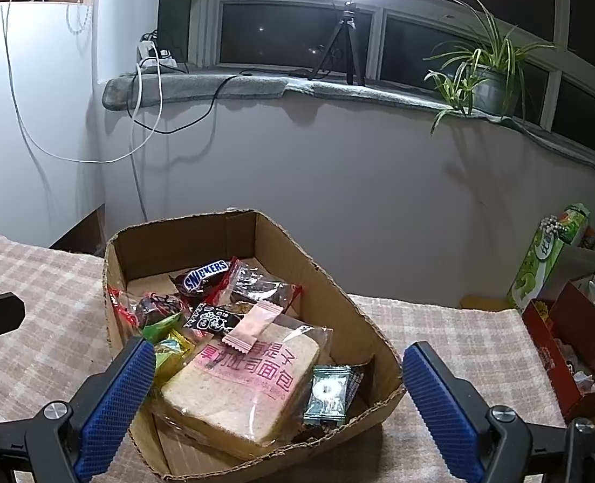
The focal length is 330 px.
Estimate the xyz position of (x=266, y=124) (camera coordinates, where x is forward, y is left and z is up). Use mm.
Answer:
(646, 61, 239)

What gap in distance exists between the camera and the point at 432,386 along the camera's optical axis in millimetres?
88

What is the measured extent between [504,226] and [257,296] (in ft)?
2.23

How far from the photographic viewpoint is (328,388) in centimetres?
20.2

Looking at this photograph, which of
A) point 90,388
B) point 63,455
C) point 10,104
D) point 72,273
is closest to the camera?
point 63,455

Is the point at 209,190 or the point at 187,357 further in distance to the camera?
the point at 209,190

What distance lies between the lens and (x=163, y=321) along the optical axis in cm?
23.7

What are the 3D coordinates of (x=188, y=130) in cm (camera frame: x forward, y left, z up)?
(66.5, 23.2, 24.2)

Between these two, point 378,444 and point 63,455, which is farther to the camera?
point 378,444

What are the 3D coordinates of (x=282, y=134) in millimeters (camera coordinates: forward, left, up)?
(653, 28, 218)

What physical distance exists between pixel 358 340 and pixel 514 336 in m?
0.22

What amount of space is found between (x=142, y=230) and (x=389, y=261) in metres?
0.59

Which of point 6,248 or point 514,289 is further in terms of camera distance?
point 514,289

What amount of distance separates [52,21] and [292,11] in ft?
3.34

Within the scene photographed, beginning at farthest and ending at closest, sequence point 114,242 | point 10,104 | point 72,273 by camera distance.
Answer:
point 10,104
point 72,273
point 114,242

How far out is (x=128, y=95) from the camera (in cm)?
62.0

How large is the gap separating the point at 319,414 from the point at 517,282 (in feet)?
2.62

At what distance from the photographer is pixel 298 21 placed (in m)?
1.18

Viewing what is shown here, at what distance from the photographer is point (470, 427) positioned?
0.215 ft

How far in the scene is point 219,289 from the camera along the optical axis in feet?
1.00

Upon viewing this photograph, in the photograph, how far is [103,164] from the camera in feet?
2.36

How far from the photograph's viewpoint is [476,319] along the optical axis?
1.110ft

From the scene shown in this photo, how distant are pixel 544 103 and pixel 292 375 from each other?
5.572 ft
